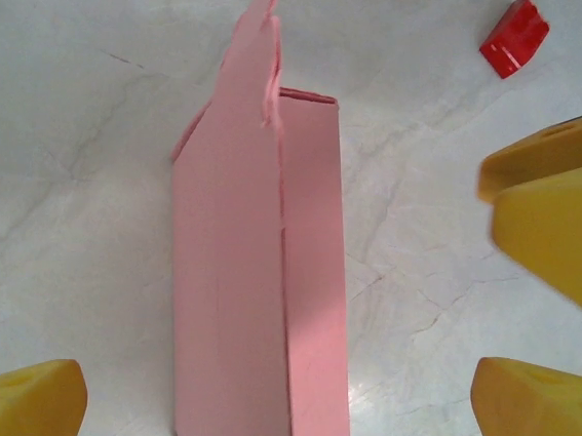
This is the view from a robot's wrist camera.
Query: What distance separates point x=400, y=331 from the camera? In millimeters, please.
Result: 267
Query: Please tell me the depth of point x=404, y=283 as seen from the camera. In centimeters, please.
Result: 27.2
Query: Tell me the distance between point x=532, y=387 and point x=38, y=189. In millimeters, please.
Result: 209
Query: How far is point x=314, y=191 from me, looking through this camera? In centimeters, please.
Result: 13.4
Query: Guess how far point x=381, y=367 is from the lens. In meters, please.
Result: 0.259
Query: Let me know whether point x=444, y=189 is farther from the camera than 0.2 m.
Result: yes
